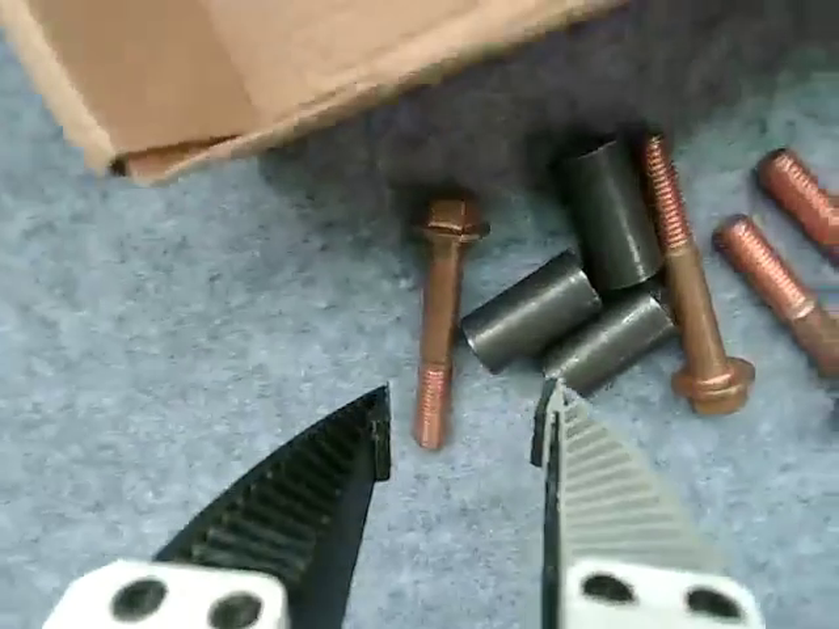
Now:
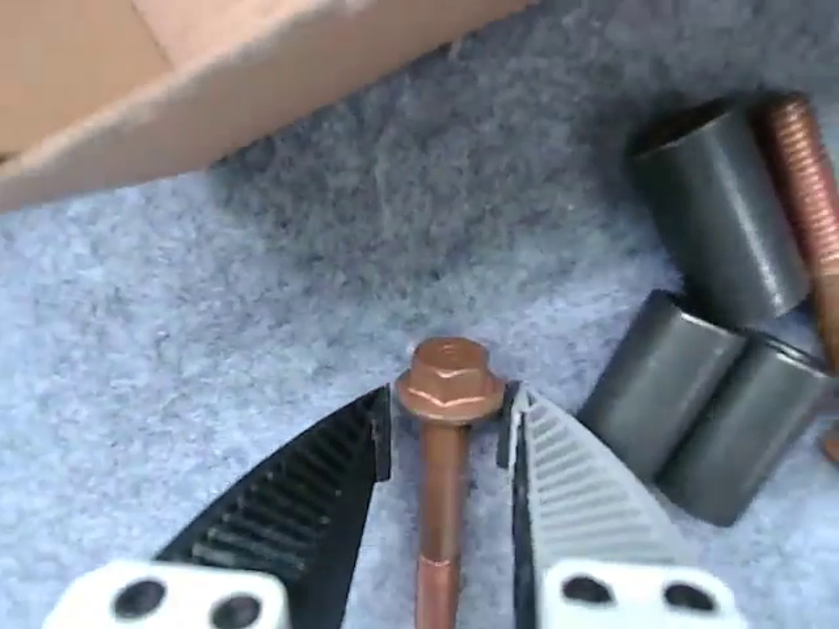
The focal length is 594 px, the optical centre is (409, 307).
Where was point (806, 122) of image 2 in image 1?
[671, 147]
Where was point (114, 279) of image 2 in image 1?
[182, 230]
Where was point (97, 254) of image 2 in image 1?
[171, 211]
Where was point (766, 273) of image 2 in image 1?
[634, 253]
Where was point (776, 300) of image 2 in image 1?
[641, 272]
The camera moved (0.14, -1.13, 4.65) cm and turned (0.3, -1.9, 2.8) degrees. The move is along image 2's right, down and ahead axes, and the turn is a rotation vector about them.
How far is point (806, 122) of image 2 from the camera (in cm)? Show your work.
In image 1: (671, 147)
Lens distortion: small
Corrected for the turn = (671, 147) rotated by (-0.3, 1.9, -2.8) degrees = (686, 135)
Shift in x = 686 - 806 = -120 px
Pixels from centre = 686 - 409 = 277 px
Depth = (focal length * move right - pixels from centre * move ahead) / shift = (594 * 0.14 - 277 * 4.65) / (-120) = (83.16 - 1288.05) / (-120) = -1204.89 / (-120) = 10.0 cm
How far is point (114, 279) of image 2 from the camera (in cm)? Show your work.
In image 1: (182, 230)
Lens distortion: small
Corrected for the turn = (182, 230) rotated by (-0.3, 1.9, -2.8) degrees = (201, 245)
Shift in x = 201 - 114 = 87 px
Pixels from centre = 201 - 409 = -208 px
Depth = (focal length * move right - pixels from centre * move ahead) / shift = (594 * 0.14 - (-208) * 4.65) / 87 = (83.16 - (-967.2)) / 87 = 1050.36 / 87 = 12.1 cm
